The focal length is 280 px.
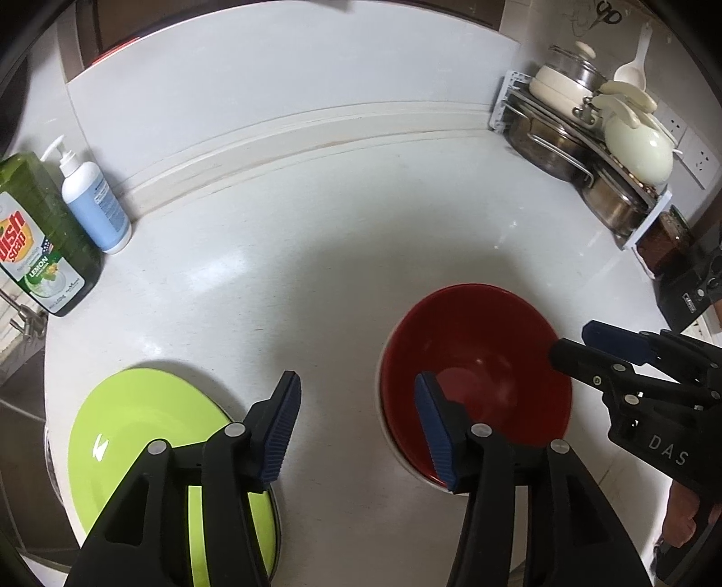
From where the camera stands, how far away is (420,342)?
0.17 m

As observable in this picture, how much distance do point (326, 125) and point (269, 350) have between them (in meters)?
0.34

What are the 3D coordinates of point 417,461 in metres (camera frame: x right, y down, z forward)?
(0.029, 0.074, 0.116)

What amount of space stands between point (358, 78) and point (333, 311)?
1.160 feet

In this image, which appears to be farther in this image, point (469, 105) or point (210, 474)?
point (469, 105)

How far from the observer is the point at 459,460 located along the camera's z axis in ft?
0.22

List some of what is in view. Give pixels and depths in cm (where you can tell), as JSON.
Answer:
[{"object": "counter", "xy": [317, 252], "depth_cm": 27.5}, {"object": "white bowl", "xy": [393, 444]}, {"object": "green plate", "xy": [136, 432], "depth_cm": 16.3}, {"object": "red bowl", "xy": [474, 375], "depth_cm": 18.9}]

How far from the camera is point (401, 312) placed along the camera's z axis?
0.810 feet

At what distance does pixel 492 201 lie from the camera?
0.34 meters

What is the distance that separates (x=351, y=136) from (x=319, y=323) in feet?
1.07

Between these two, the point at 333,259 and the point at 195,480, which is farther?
the point at 333,259

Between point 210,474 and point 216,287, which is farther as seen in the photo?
point 216,287

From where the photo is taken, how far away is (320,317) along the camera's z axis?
24.0cm

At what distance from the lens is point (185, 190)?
0.32 metres

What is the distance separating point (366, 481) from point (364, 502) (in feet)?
0.06

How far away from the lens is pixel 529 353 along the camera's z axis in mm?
163

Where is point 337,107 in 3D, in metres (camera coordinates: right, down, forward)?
(-0.031, -0.303, 0.345)

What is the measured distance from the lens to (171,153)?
0.27 m
